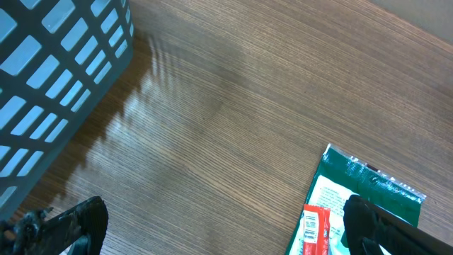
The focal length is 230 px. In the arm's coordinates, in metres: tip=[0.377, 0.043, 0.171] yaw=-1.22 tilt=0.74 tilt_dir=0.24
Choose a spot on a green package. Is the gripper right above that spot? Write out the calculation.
Green package: pixel (347, 177)
Where the gripper would land: (209, 199)
Gap right in the picture ≈ 0.175 m
Gap up in the picture ≈ 0.028 m
Picture right, in the arm's axes = (cos(yaw), sin(yaw)) = (cos(-1.22), sin(-1.22)) = (0.344, -0.939)
Picture up, in the arm's axes = (-sin(yaw), cos(yaw)) = (0.939, 0.344)
Move = gap right × picture right + gap up × picture up = 0.175 × (0.344, -0.939) + 0.028 × (0.939, 0.344) = (0.086, -0.155) m
New position = tip + move = (0.377, 0.043) + (0.086, -0.155) = (0.463, -0.112) m
Length of the move = √(0.086² + (-0.155)²) = 0.177 m
Lined up (within 0.02 m)? 0.177 ≥ 0.02, so no
